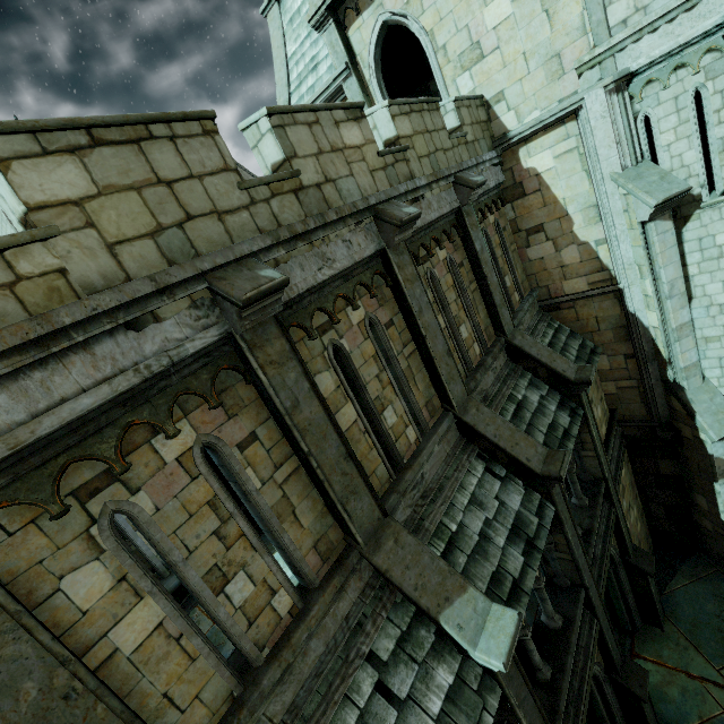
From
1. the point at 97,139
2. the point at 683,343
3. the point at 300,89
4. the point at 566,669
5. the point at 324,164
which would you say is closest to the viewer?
the point at 97,139

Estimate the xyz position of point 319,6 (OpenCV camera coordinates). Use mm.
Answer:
(-1219, -10227, 10406)

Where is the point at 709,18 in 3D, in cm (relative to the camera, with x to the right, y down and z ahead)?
(683, -674, 711)

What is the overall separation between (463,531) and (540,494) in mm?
1961

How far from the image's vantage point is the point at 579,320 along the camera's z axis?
11.3 meters

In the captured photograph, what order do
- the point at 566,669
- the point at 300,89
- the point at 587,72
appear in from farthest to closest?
the point at 300,89
the point at 587,72
the point at 566,669

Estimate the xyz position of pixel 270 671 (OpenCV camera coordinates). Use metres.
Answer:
(-0.99, 3.38, 3.96)

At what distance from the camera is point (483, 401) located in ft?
27.1

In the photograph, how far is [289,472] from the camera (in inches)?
182

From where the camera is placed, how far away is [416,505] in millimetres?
6207

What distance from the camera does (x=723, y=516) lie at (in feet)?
35.0

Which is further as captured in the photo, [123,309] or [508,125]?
[508,125]

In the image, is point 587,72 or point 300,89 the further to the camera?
point 300,89

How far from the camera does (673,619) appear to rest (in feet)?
37.1

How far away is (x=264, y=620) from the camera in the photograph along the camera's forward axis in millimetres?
4160

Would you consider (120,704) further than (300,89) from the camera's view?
No

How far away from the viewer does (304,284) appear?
480 cm

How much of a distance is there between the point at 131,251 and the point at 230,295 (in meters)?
0.95

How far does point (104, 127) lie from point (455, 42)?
10096 millimetres

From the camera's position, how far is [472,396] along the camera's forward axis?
7.47m

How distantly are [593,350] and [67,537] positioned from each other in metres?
12.5

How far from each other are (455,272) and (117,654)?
8.09 m

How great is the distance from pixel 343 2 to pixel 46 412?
13447 millimetres
